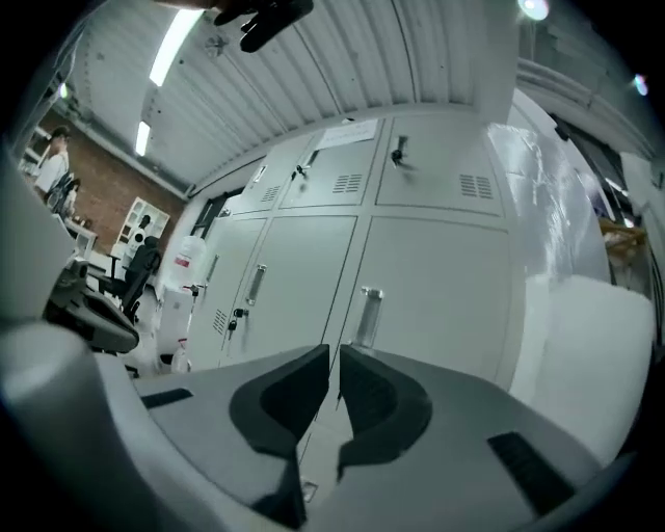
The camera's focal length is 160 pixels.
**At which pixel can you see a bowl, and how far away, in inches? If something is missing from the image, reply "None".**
None

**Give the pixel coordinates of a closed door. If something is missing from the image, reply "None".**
(437,291)

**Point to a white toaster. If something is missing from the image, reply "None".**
None

